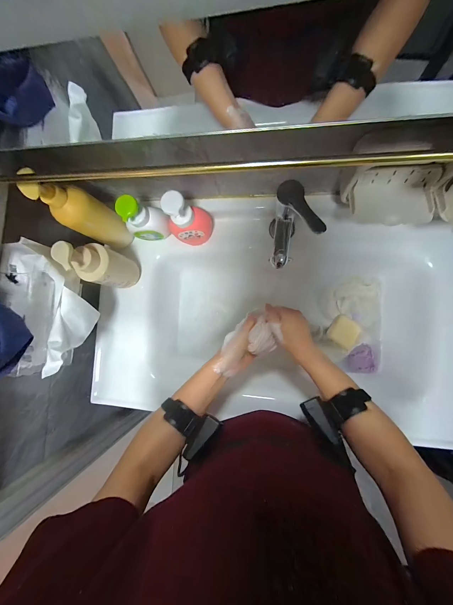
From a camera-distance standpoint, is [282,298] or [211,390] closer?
[211,390]

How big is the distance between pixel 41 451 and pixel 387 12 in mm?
1016

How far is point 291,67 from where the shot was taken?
0.420m

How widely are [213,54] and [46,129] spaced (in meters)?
0.320

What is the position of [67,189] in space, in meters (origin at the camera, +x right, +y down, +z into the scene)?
(-0.277, -0.198, 0.400)

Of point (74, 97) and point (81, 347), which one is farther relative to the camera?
point (81, 347)

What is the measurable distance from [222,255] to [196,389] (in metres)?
0.363

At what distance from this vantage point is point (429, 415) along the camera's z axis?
1.691 ft

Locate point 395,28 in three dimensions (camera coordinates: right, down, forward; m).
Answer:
(0.262, -0.424, 0.355)

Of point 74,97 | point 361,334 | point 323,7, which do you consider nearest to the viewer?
point 323,7

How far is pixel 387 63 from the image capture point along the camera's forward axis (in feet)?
1.281

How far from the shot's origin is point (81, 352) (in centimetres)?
61.4

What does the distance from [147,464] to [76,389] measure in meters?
0.385

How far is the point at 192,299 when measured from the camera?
25.43 inches

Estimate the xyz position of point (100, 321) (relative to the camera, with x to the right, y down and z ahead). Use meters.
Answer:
(-0.317, 0.049, 0.577)

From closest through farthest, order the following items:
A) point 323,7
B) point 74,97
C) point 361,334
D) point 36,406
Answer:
point 323,7 → point 74,97 → point 36,406 → point 361,334

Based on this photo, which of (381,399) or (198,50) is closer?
(198,50)

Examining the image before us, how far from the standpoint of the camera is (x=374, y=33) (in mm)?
359

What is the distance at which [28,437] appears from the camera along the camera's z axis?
483mm

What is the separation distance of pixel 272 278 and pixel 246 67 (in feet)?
1.395

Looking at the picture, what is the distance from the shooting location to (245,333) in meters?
0.436

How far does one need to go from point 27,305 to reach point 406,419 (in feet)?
2.741

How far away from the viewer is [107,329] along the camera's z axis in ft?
1.894
